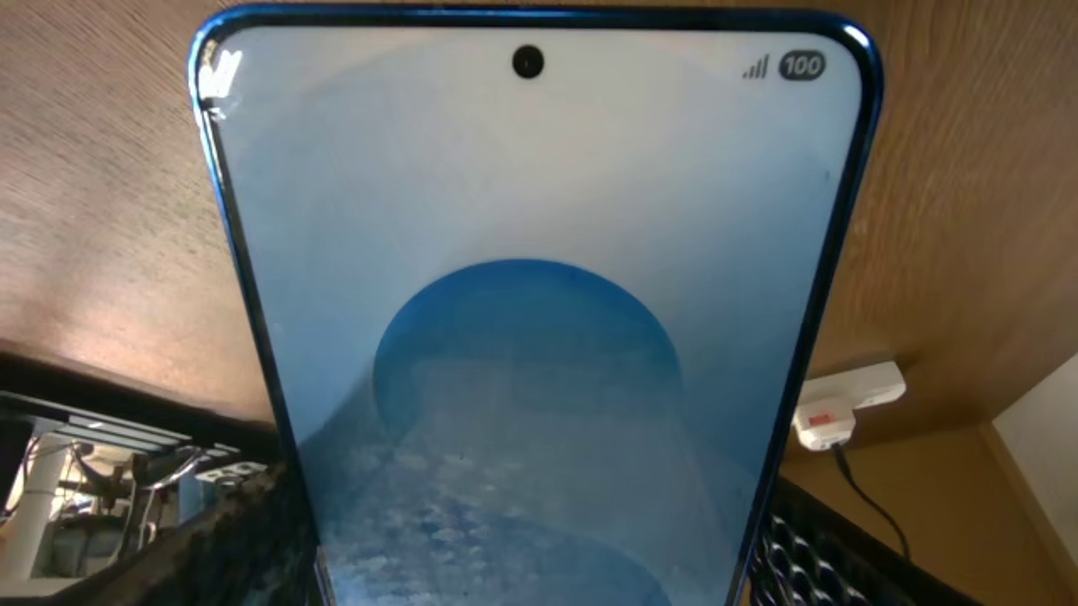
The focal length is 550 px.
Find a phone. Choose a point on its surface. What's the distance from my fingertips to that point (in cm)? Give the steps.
Where the fingertips would meet: pixel (534, 497), depth ≈ 9.5 cm
Phone: pixel (536, 187), depth ≈ 6.6 cm
Forward = object depth - fingertip depth = 6.6 - 9.5 = -2.9 cm
Right of the fingertips ≈ 0.1 cm
Down from the fingertips ≈ -4.8 cm
Total distance = sqrt(forward^2 + right^2 + down^2) = sqrt((-2.9)^2 + 0.1^2 + (-4.8)^2) = 5.6 cm
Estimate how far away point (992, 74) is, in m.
0.229
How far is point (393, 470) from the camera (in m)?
0.085
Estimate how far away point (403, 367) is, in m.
0.077
